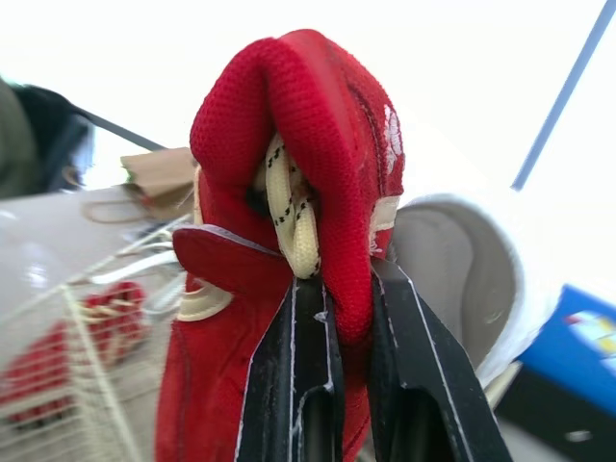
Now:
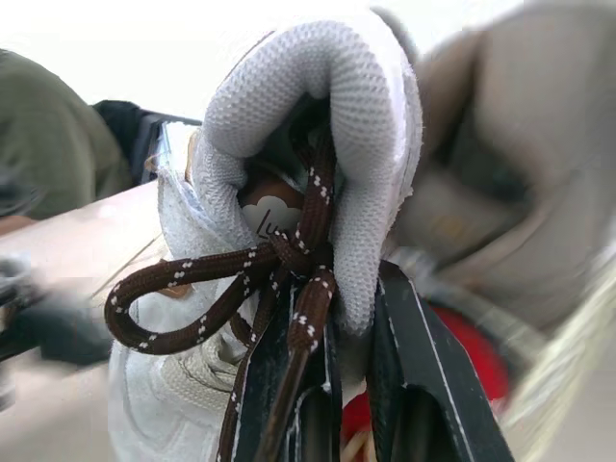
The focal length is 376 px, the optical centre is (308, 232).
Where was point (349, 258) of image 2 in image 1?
moved
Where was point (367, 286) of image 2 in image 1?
moved
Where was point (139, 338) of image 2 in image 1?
on the gripper
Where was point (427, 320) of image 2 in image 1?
on the gripper
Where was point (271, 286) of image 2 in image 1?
on the gripper
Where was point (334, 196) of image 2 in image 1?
moved
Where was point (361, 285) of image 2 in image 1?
moved
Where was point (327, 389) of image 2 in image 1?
on the gripper
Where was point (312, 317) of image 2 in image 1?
on the gripper
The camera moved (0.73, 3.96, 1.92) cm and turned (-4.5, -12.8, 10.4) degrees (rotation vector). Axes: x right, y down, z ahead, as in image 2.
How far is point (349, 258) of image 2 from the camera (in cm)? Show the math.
Same point in image 1: it moved, so can't triangulate
Depth ≈ 6.7 cm
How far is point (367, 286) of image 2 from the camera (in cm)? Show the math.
Same point in image 1: it moved, so can't triangulate
Depth ≈ 6.8 cm
